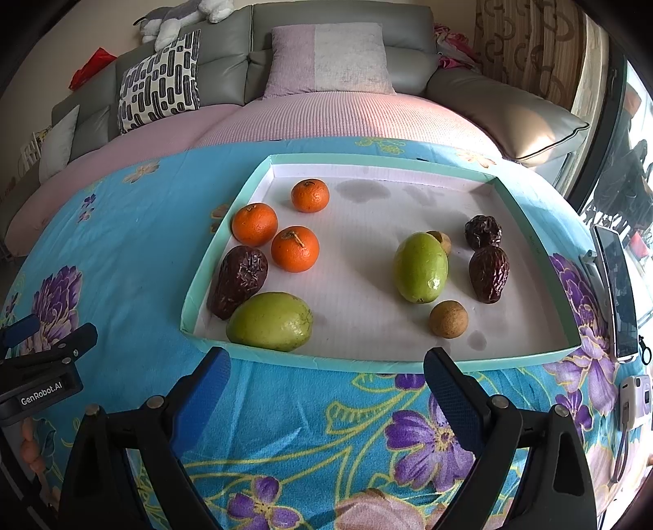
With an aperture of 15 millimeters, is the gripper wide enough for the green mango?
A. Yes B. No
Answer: B
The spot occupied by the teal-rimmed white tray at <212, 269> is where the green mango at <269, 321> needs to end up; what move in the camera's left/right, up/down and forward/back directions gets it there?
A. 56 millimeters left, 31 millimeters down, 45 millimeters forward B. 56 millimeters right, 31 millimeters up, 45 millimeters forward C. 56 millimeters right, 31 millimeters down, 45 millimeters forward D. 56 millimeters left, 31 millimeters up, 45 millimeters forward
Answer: D
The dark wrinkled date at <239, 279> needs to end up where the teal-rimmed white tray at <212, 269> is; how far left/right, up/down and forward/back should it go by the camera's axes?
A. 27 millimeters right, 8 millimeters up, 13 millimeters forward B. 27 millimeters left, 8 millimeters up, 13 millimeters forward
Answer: B
